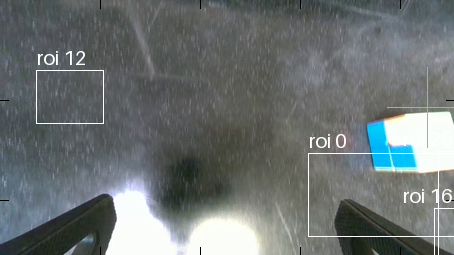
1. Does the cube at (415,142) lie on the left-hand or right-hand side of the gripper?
right
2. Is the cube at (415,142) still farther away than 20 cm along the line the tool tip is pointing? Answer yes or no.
No.
